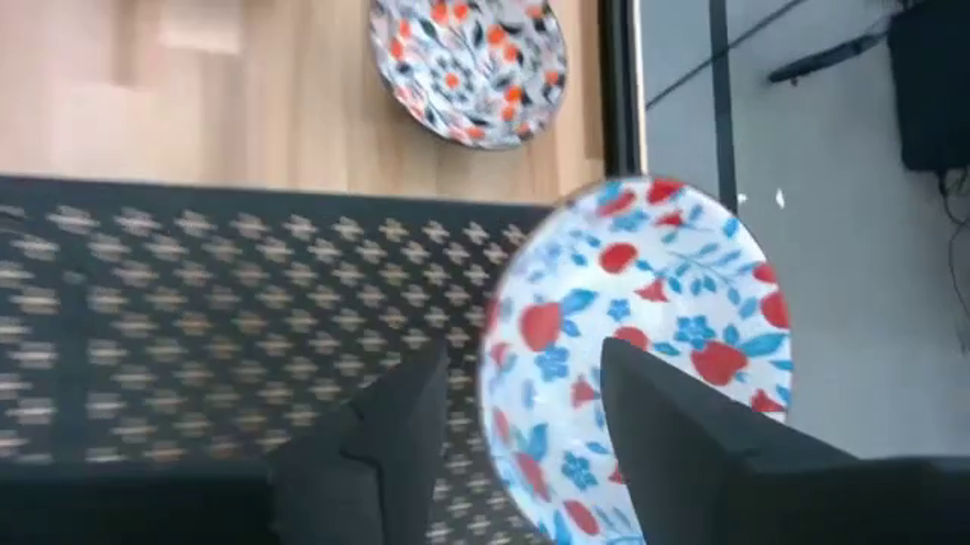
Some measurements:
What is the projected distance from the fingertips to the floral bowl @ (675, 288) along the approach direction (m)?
approximately 0.078 m

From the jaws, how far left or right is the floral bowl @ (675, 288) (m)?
right by 0.064 m

